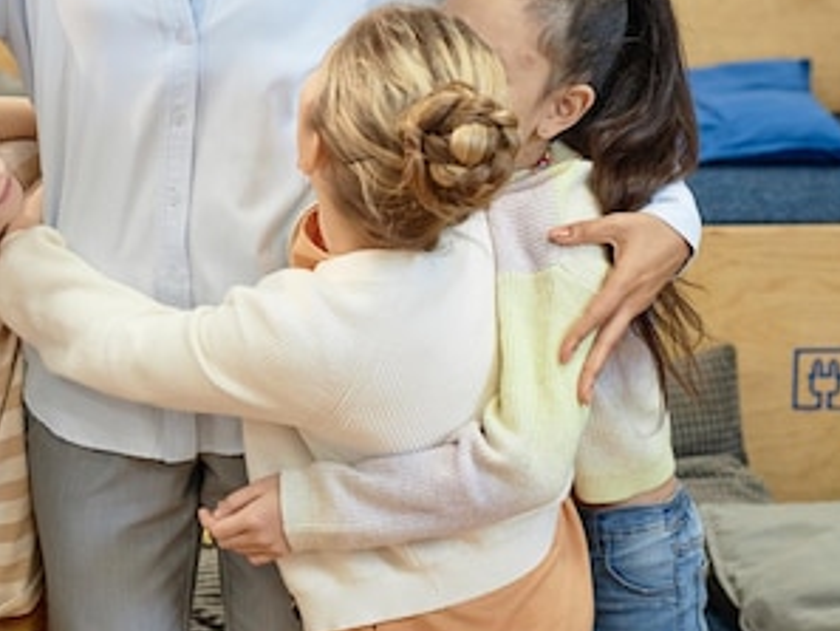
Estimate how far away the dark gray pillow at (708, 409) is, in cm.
264.5
